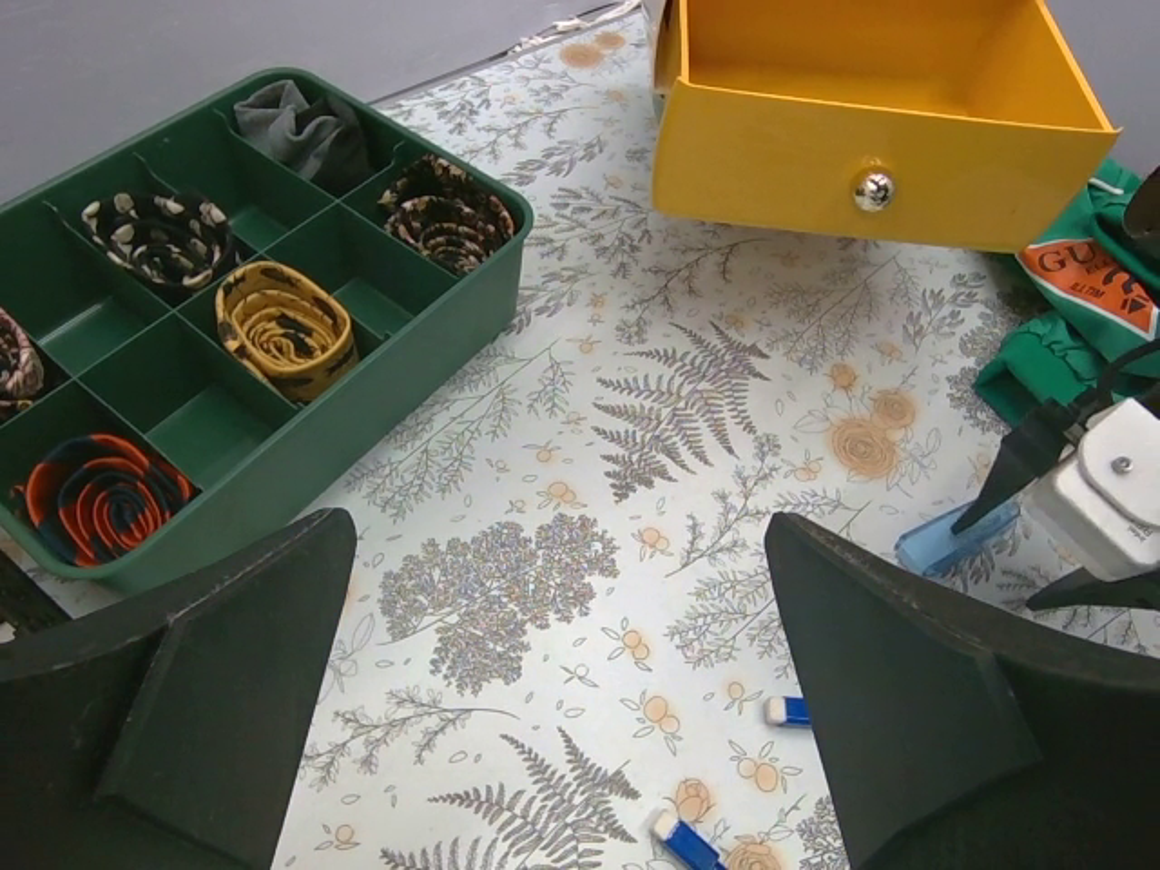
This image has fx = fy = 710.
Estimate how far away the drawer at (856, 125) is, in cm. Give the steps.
Actual span ≈ 22.3 cm
Endpoints: (662, 125), (1111, 125)
Apparent span = 1111 − 662 = 449 px
Distance = focal length × actual span / apparent span = 710 × 22.3 / 449 = 35.3 cm
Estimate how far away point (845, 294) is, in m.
0.515
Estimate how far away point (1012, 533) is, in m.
0.421
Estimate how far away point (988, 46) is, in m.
0.449
